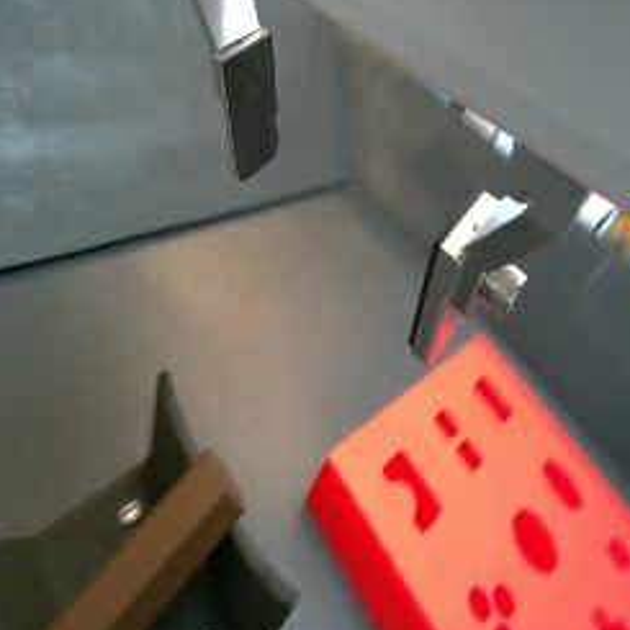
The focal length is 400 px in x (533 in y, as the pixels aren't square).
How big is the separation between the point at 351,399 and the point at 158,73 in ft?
1.025

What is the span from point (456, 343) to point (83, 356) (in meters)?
0.392

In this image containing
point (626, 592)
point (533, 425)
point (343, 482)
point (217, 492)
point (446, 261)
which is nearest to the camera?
point (446, 261)

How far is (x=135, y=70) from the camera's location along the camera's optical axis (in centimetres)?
38.7

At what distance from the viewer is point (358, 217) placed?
57.1 cm

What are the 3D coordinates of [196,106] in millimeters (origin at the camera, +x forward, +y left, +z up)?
(433, 128, 170)

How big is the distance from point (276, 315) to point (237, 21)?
276mm

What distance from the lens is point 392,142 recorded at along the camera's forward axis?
0.577 meters

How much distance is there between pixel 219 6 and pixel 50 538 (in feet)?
0.754

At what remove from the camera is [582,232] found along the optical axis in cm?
45.6

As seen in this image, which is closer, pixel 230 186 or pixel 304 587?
pixel 304 587

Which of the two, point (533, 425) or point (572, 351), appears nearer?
point (533, 425)

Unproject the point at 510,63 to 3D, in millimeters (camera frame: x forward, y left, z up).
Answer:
(70, -35, 33)

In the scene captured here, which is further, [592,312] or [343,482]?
[592,312]

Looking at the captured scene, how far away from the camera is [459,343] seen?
48.9 centimetres

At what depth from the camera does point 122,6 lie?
38.0 centimetres

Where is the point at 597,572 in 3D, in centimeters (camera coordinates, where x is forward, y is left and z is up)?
(30.2, -21.5, -14.6)

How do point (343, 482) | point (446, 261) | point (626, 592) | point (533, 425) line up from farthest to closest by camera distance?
point (533, 425) > point (626, 592) > point (343, 482) > point (446, 261)

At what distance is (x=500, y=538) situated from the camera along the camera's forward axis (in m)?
0.286

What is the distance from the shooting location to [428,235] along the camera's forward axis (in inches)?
22.34

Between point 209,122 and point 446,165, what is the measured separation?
1.009ft

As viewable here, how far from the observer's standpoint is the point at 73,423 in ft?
0.894

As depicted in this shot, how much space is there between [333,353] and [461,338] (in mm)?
188
